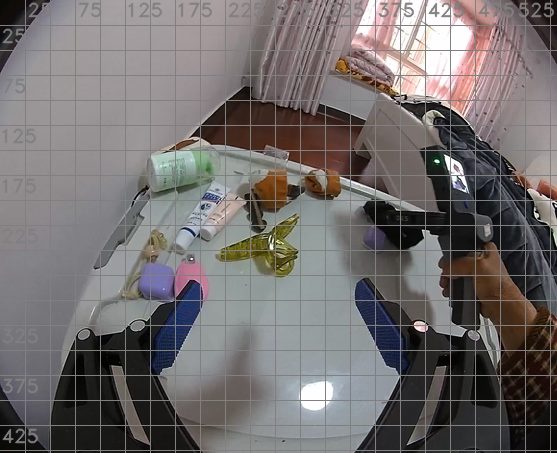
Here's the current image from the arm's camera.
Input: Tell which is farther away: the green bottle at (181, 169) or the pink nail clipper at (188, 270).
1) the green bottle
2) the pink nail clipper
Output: 1)
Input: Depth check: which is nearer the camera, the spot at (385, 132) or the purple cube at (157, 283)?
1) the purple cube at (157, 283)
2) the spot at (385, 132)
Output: 1)
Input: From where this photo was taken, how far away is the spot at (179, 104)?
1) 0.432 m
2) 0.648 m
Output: 2)
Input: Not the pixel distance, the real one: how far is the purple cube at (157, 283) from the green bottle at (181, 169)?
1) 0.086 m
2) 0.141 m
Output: 2)
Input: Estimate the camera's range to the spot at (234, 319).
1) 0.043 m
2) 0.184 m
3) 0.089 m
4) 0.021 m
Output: 2)
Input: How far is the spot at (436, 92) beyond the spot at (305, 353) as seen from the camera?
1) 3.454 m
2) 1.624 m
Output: 2)
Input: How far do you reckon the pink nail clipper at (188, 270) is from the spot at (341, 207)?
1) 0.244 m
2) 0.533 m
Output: 1)
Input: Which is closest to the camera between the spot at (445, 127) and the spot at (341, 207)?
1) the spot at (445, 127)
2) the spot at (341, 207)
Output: 2)
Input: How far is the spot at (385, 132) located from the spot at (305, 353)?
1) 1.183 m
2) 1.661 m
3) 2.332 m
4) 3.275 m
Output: 1)
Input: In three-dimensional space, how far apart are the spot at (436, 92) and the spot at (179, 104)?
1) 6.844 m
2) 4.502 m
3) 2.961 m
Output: 3)
